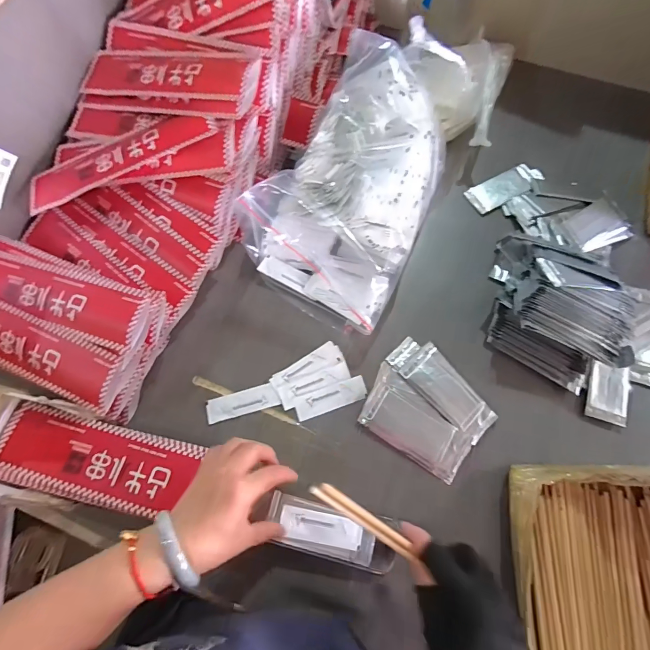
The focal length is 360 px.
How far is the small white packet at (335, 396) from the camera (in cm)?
45.9
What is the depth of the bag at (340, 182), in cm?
48.4
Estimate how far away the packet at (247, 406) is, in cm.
45.7
